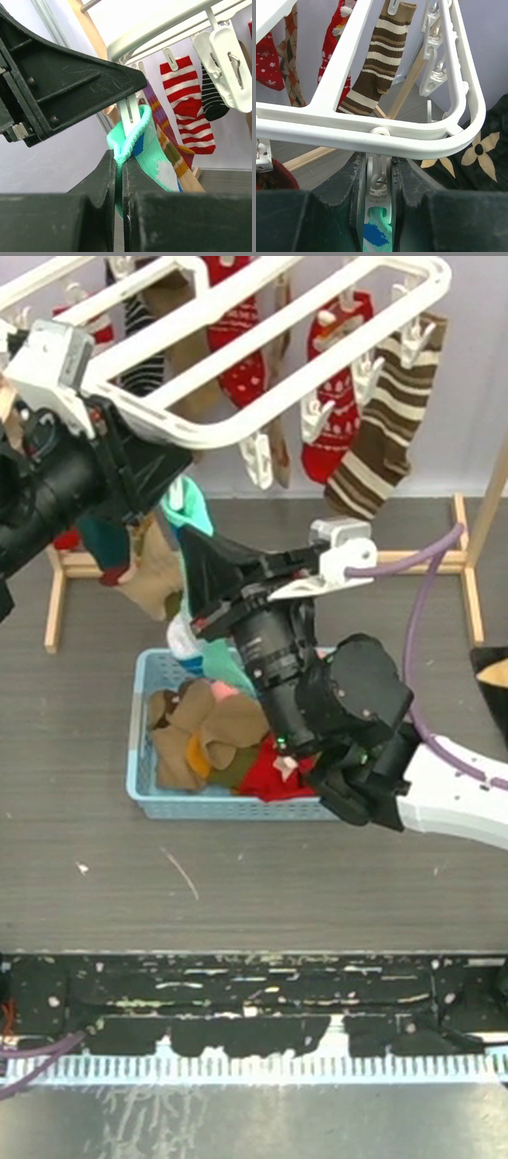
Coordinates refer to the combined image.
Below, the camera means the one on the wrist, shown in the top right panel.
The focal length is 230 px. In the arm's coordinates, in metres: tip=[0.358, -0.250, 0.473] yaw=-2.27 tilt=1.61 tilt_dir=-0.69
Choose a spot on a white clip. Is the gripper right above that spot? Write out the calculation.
White clip: at (376, 190)
Spot straight below the gripper: (376, 154)
Error right in the picture ≈ -0.001 m
Error up in the picture ≈ -0.027 m
Picture right, in the arm's axes = (cos(yaw), sin(yaw)) = (cos(-2.27), sin(-2.27)) = (-0.644, -0.765)
Picture up, in the arm's axes = (-sin(yaw), cos(yaw)) = (0.765, -0.644)
Move = error right × picture right + error up × picture up = -0.001 × (-0.644, -0.765) + (-0.027) × (0.765, -0.644) = (-0.020, 0.018) m
Goal = tip + move = (0.358, -0.250) + (-0.020, 0.018) = (0.338, -0.232) m
Distance to move = √((-0.020)² + 0.018²) = 0.027 m
Lined up (within 0.02 m)? 0.027 ≥ 0.02, so no
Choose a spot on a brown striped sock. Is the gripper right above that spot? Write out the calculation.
Brown striped sock: at (378, 63)
Spot straight below the gripper: (376, 154)
Error right in the picture ≈ 0.029 m
Error up in the picture ≈ 0.299 m
Picture right, in the arm's axes = (cos(yaw), sin(yaw)) = (cos(-2.27), sin(-2.27)) = (-0.644, -0.765)
Picture up, in the arm's axes = (-sin(yaw), cos(yaw)) = (0.765, -0.644)
Move = error right × picture right + error up × picture up = 0.029 × (-0.644, -0.765) + 0.299 × (0.765, -0.644) = (0.210, -0.215) m
Goal = tip + move = (0.358, -0.250) + (0.210, -0.215) = (0.568, -0.465) m
Distance to move = √(0.210² + (-0.215)²) = 0.301 m
Lined up (within 0.02 m)? 0.301 ≥ 0.02, so no
